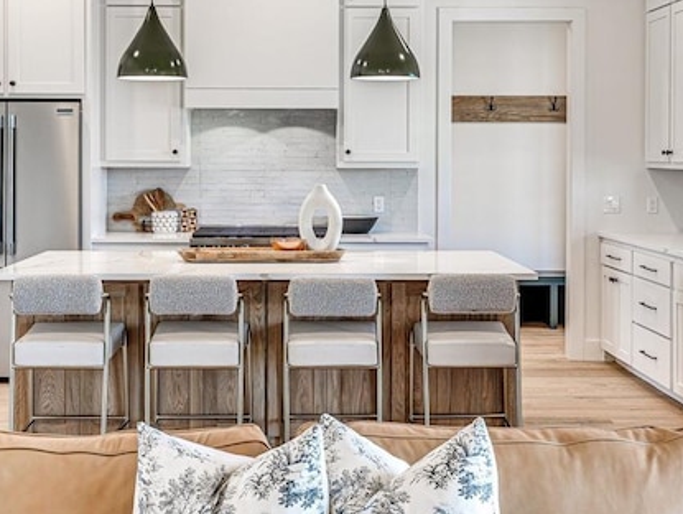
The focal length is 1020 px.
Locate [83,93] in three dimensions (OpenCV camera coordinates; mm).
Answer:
(-1567, -992, 6109)

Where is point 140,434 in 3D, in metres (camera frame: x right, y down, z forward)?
(-0.40, 0.35, 2.04)

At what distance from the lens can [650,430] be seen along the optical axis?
2236 millimetres

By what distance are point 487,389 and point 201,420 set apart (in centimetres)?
132

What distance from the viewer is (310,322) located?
4.52 meters

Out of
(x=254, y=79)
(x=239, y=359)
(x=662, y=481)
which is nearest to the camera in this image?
(x=662, y=481)

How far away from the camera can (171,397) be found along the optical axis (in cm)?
463

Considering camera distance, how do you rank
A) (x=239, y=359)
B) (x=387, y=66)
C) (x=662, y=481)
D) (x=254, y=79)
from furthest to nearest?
(x=254, y=79), (x=387, y=66), (x=239, y=359), (x=662, y=481)

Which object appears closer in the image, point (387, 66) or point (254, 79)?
point (387, 66)

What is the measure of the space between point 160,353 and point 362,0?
3.11m

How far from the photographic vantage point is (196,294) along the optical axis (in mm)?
4159

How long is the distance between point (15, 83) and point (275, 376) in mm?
2729

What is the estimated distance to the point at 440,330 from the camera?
442cm

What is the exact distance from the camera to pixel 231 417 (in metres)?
4.63

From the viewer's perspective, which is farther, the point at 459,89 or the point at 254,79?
the point at 459,89

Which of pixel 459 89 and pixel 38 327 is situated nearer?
pixel 38 327

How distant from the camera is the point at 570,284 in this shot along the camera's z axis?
6839mm

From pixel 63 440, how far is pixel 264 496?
0.58m

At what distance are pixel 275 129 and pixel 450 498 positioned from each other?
5175 millimetres

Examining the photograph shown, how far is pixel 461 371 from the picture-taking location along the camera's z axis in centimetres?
475

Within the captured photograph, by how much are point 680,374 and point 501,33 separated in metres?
3.73

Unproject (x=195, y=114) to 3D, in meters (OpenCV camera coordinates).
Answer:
(-0.98, -0.95, 6.76)

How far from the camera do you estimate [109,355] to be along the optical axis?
13.9 ft
